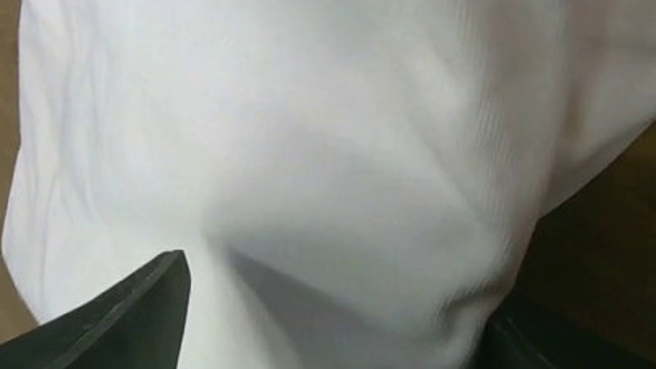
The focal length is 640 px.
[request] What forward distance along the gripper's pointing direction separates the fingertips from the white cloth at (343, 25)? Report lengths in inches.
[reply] 0.6 in
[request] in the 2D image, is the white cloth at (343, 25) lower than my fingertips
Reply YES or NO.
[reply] NO
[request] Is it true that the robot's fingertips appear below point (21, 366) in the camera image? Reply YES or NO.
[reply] NO
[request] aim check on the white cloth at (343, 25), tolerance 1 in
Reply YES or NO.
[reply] NO
